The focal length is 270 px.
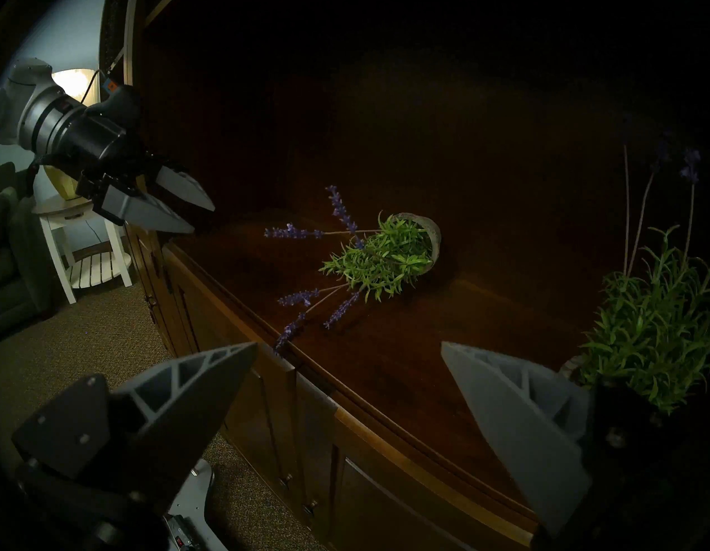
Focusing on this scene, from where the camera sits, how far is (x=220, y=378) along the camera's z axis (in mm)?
79

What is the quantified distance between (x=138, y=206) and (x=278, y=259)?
10.04 inches

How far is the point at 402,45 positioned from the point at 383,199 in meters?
0.243

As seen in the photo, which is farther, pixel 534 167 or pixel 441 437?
pixel 534 167

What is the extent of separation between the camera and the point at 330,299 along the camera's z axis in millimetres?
368

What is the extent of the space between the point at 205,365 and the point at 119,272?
83.85 inches

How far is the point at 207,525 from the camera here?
57.3 cm

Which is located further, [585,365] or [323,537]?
[323,537]

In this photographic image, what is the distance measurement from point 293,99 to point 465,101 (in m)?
0.362

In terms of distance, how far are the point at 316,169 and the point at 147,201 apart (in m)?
0.395

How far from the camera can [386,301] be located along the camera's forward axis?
1.231 feet

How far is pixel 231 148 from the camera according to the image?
0.541 meters

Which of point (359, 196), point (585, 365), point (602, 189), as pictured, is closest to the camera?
point (585, 365)

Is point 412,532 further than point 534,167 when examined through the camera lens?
No

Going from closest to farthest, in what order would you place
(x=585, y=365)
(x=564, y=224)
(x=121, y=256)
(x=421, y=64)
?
(x=585, y=365)
(x=564, y=224)
(x=421, y=64)
(x=121, y=256)

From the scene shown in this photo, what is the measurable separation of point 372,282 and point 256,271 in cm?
19.5

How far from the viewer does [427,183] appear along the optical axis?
42.3 centimetres

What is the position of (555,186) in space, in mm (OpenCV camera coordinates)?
(252, -112, 311)

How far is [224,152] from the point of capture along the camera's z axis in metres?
0.532

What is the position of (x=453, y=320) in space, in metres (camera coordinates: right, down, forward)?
(0.128, 0.058, 0.350)

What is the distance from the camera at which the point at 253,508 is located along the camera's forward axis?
70.5 centimetres

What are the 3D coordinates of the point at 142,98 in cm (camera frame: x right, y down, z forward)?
(-35.9, -30.0, 37.5)

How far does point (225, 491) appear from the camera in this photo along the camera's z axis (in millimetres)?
735
